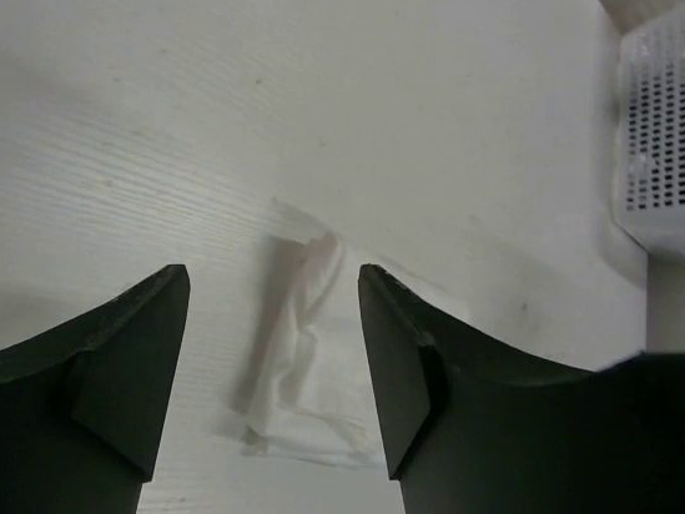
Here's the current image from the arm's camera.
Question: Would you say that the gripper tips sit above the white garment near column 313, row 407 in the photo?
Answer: Yes.

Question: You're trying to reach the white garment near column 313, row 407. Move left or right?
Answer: Right.

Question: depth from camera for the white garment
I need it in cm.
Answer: 25.3 centimetres.

